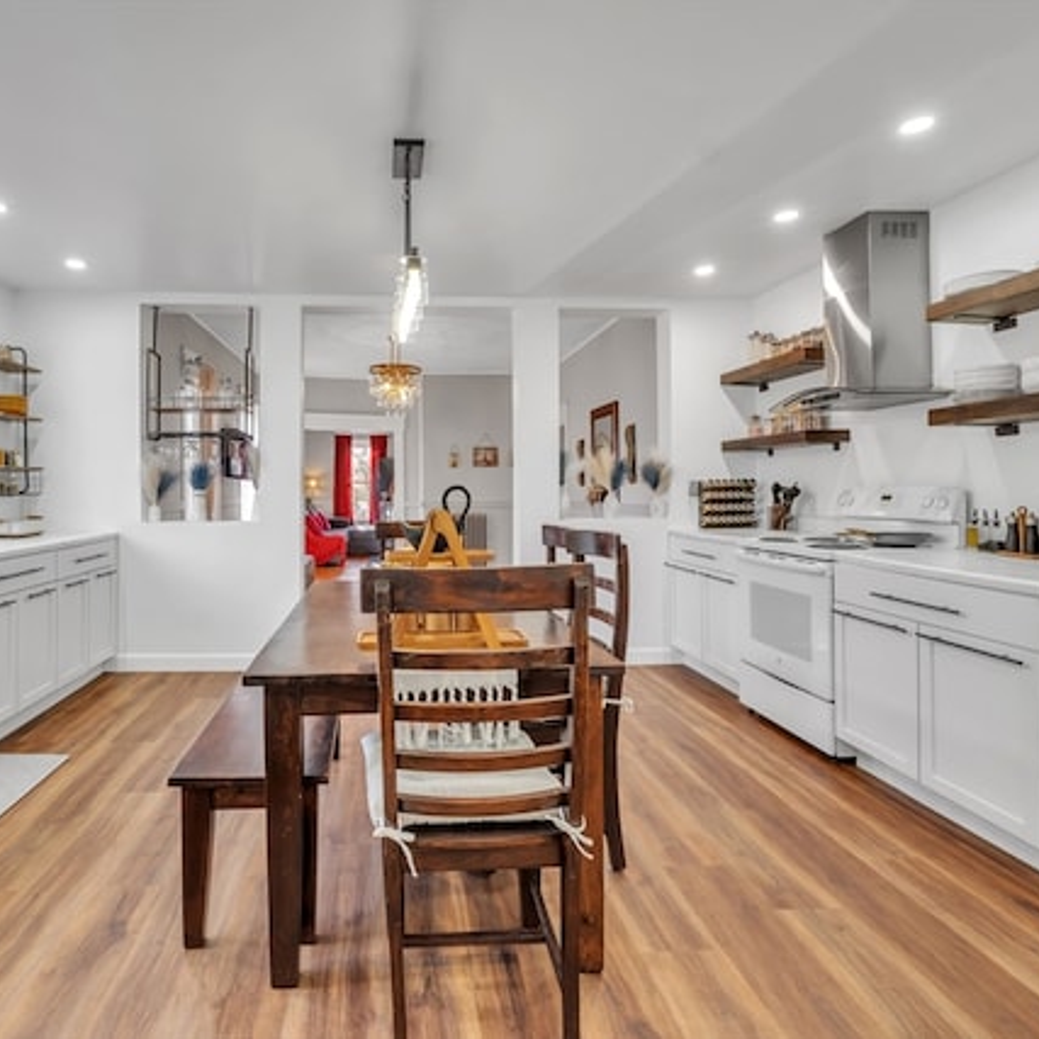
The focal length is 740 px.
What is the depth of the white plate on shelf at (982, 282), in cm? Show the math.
Endpoints: (943, 290), (1020, 270)
True span ≈ 31.2 cm
Span in the image = √((1020 − 943)² + (290 − 270)²) = 80 px
Depth = focal length × true span / span in the image = 740 × 31.2 / 80 = 288.6 cm
